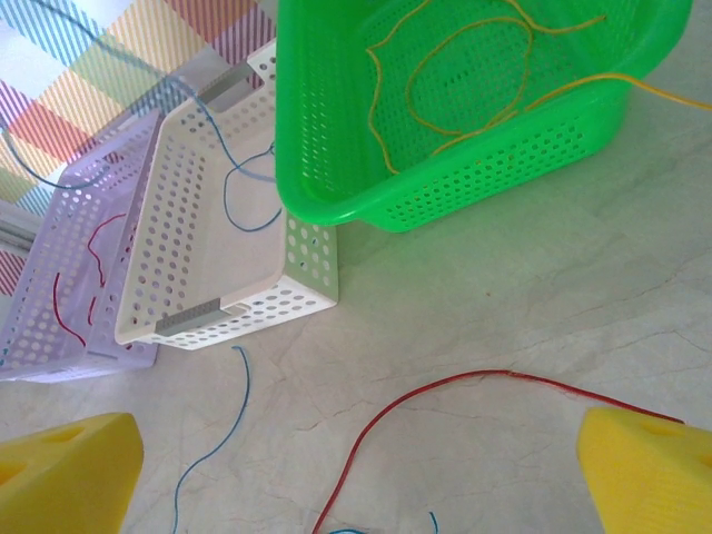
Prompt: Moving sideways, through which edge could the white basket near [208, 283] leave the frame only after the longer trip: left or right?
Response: Right.

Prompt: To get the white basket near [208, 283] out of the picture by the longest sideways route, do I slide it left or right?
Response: Right.

